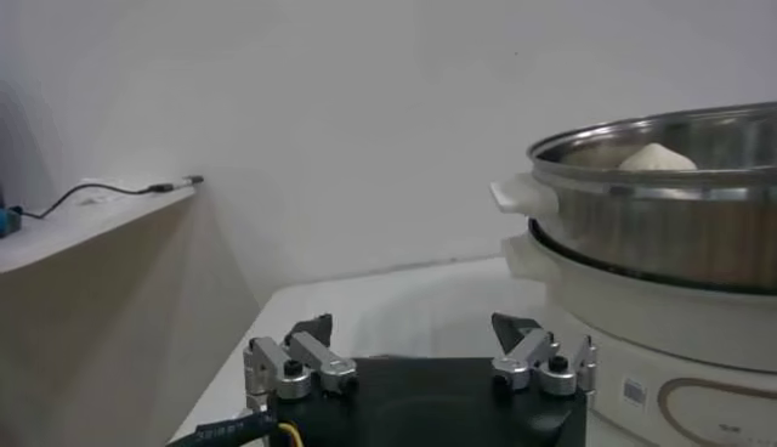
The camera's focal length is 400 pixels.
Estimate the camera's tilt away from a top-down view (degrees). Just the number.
72
